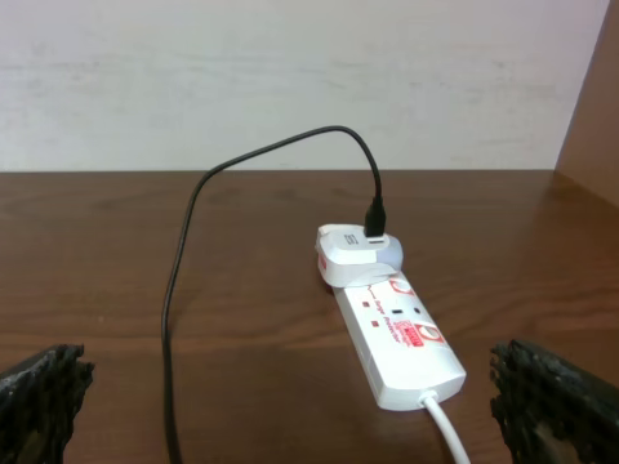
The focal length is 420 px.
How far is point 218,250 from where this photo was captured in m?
0.428

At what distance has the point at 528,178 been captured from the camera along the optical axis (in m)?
0.647

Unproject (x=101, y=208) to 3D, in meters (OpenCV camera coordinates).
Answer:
(-0.250, -0.029, 0.484)

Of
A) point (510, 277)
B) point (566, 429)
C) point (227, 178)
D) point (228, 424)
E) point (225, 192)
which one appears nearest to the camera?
point (566, 429)

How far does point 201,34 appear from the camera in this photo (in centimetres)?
51.4

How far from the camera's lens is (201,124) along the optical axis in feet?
1.877

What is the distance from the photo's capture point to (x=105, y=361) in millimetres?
296

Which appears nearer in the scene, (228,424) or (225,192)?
(228,424)

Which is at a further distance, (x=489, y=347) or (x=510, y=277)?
(x=510, y=277)

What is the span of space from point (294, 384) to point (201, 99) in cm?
40.9

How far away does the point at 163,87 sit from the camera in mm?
537

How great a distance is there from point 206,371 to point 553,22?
25.21 inches

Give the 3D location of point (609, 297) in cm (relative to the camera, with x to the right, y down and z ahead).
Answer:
(28.0, 6.1, 40.8)

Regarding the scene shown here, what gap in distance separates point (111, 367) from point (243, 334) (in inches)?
3.91

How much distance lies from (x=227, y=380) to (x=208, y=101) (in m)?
0.396

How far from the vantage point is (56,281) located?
1.202 feet

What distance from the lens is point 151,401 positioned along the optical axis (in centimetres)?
27.2

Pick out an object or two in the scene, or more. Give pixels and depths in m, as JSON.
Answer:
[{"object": "socket", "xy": [396, 321], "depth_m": 0.324}, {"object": "charger", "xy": [357, 255], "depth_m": 0.349}]
